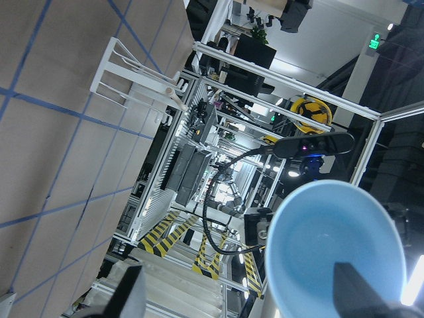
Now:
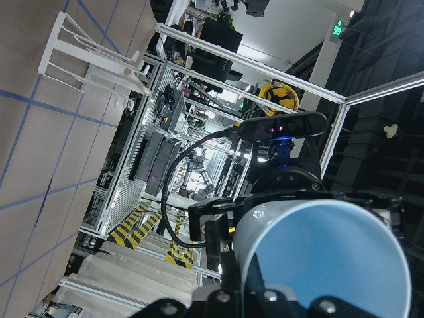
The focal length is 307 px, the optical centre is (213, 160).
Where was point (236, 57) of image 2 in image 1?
[268, 74]
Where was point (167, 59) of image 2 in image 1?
[202, 74]
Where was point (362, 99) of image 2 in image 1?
[397, 115]
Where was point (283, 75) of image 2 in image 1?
[316, 91]
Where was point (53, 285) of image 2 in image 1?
[87, 287]
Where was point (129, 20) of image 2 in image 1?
[169, 41]
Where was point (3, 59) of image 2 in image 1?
[63, 81]
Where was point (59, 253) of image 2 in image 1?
[94, 256]
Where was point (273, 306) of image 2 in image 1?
on the gripper
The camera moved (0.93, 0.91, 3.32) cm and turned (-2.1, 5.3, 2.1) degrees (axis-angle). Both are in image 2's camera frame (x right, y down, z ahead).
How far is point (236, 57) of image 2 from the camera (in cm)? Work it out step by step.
Same point in image 1: (268, 74)
Lens distortion: small
With the camera's turn undone = (268, 74) rotated by (2.1, -5.3, -2.1) degrees = (236, 61)
Shift in y = 61 - 57 = 4 px, too small to triangulate
Estimated depth ~ 137.8 cm
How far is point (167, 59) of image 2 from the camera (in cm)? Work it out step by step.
Same point in image 1: (202, 74)
Lens distortion: small
With the camera's turn undone = (202, 74) rotated by (2.1, -5.3, -2.1) degrees = (170, 62)
Shift in x = 170 - 167 = 3 px, too small to triangulate
Estimated depth ~ 189.9 cm
